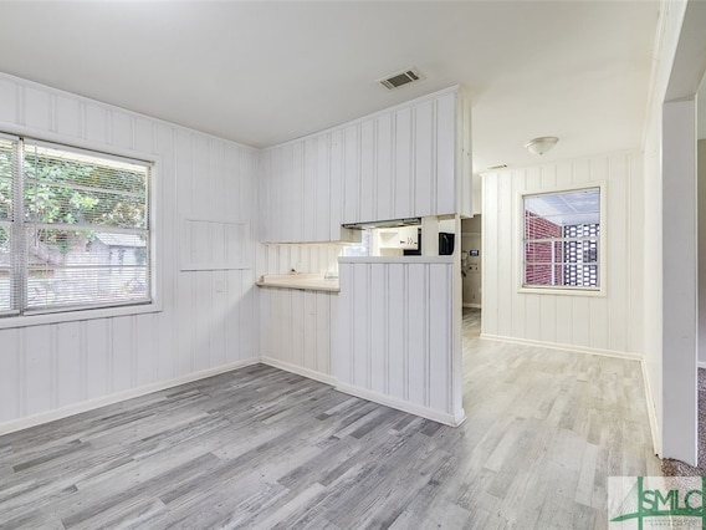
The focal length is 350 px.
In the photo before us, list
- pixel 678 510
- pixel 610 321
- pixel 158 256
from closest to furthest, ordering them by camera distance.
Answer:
1. pixel 678 510
2. pixel 158 256
3. pixel 610 321

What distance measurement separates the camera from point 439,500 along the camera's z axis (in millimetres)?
1888

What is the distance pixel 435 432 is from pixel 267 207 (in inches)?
121

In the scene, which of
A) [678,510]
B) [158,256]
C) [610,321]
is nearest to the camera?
[678,510]

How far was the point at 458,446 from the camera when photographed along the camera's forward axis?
2.44 m

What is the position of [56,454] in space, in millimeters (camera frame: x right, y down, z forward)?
(-1965, 1256, 2239)

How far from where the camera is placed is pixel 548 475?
2121 mm

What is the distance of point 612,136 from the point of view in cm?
397

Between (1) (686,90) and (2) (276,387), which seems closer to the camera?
(1) (686,90)

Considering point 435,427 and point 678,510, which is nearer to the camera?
point 678,510

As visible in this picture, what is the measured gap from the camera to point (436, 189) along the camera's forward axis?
2.88 m

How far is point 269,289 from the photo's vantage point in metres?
4.28

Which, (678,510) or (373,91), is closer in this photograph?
(678,510)

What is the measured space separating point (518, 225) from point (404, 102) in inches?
124

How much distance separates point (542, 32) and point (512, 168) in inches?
131

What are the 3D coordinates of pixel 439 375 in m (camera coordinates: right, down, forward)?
(0.68, 0.87, 2.82)

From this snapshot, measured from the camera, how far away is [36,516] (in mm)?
1697

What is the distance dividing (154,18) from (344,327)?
2.72 metres

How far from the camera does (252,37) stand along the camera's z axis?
2168 mm

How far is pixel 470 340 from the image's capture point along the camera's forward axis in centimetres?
554

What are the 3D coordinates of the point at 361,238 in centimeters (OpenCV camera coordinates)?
(8, -30, 394)

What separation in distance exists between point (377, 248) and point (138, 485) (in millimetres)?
3923

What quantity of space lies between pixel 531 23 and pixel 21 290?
400 cm
